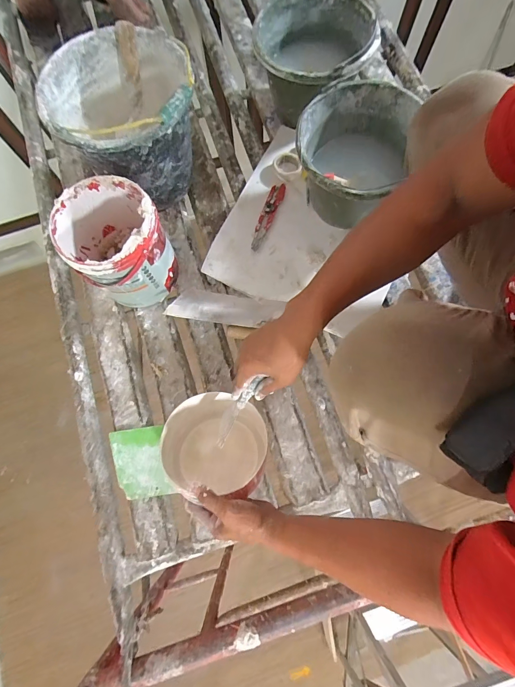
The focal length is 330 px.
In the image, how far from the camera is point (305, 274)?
0.700 m

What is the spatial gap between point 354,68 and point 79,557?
2704 millimetres

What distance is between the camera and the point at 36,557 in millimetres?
1996

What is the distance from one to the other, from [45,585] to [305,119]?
8.702 ft

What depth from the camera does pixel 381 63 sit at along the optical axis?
2.671ft

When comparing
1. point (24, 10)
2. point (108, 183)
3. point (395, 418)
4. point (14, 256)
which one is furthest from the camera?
point (14, 256)

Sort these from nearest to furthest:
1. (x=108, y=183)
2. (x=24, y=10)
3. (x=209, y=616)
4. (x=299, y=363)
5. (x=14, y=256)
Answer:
1. (x=299, y=363)
2. (x=108, y=183)
3. (x=209, y=616)
4. (x=24, y=10)
5. (x=14, y=256)

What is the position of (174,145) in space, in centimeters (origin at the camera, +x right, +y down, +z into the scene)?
(-16.1, -38.5, 64.4)

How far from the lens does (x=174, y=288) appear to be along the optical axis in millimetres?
728

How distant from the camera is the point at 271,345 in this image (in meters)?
0.426

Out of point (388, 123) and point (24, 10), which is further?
point (24, 10)

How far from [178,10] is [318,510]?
1256 millimetres

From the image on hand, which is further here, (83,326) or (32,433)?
(32,433)

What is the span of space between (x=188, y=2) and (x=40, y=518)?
2608 mm

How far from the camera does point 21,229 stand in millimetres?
2002

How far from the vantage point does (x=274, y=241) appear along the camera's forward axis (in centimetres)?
72.2

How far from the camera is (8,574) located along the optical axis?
1.899m

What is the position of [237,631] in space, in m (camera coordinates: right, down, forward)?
(-0.034, 0.485, 0.558)

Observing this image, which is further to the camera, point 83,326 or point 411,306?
point 83,326

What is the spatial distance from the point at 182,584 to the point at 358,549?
710mm

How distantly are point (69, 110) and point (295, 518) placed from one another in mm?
815

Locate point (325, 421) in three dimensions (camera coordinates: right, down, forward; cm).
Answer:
(13.1, 15.1, 64.3)

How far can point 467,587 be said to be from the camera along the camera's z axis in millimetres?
281
